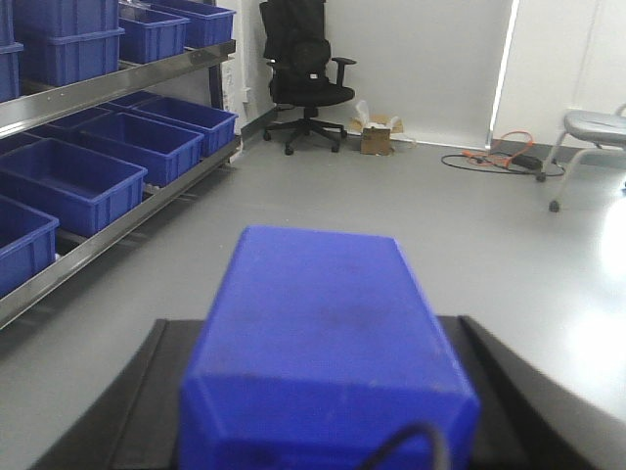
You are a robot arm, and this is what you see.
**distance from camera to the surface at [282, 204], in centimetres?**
253.4 cm

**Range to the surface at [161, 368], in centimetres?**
8.7 cm

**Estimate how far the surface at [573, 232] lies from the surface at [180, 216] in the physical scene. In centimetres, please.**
189.7 cm

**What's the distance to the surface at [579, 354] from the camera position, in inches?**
62.1 in

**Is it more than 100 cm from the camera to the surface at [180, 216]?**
yep

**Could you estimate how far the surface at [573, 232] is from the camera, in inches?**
91.1 in

